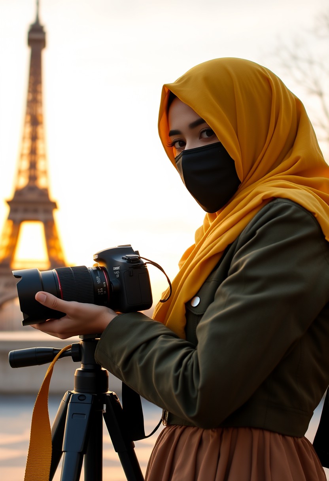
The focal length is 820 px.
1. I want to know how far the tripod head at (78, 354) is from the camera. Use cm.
167.0
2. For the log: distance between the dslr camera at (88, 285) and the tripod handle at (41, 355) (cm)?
20.4
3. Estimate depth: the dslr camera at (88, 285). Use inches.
61.3
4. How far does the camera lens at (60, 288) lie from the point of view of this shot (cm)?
152.8
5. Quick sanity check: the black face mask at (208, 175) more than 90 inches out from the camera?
No.
